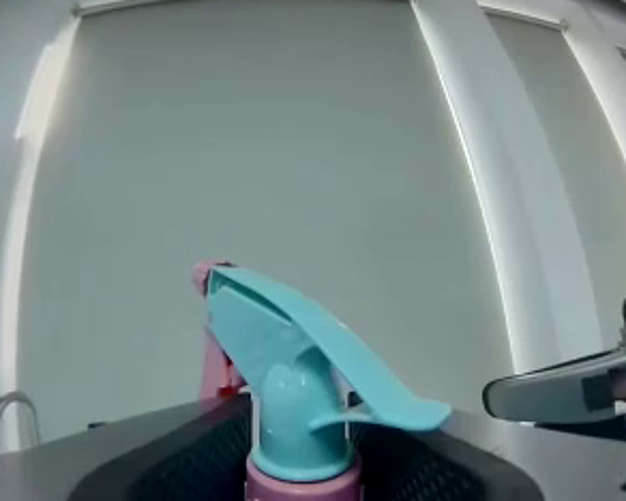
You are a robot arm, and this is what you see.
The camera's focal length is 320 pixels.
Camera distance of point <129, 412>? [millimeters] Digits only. 774
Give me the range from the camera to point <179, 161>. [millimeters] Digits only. 973
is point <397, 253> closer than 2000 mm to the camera Yes.
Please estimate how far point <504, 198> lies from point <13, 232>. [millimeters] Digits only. 1635
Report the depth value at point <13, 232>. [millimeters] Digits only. 819
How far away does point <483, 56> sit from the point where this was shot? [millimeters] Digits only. 1070
